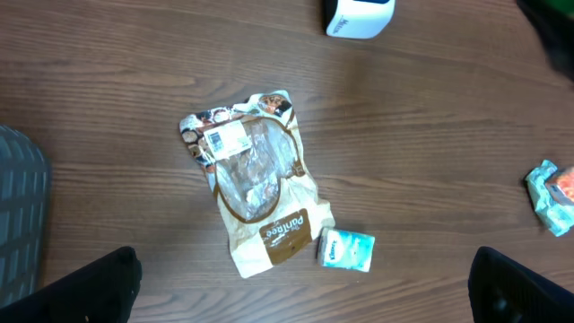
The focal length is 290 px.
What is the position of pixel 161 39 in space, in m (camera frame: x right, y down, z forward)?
(-0.165, -0.161, 0.377)

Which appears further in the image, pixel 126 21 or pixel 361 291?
pixel 361 291

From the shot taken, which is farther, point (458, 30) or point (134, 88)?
point (458, 30)

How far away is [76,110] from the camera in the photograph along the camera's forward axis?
34.7cm

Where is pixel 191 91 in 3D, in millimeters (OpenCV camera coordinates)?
(-128, -94, 385)

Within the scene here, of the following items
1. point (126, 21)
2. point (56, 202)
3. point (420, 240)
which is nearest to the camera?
point (56, 202)

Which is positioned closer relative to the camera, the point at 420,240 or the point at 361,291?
the point at 361,291

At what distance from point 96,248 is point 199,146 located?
17.3cm

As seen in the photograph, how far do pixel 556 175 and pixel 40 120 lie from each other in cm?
82.2

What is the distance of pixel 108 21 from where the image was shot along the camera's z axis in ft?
1.18

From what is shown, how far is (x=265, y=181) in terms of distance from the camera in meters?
0.38

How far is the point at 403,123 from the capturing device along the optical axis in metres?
0.48

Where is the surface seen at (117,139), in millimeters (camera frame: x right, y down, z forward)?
(-211, -29, 359)

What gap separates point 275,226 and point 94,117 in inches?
10.32

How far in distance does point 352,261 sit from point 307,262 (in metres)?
0.06

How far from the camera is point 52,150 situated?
13.34 inches

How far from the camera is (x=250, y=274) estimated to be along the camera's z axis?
396 millimetres

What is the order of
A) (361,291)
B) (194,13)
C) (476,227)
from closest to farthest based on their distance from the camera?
(194,13)
(361,291)
(476,227)

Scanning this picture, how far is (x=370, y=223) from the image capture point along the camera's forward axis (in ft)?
1.49

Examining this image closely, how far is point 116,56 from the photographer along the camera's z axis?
0.36m

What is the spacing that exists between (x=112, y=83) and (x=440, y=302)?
23.52 inches

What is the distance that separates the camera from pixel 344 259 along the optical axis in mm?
410

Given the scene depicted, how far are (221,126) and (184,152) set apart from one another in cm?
6.2
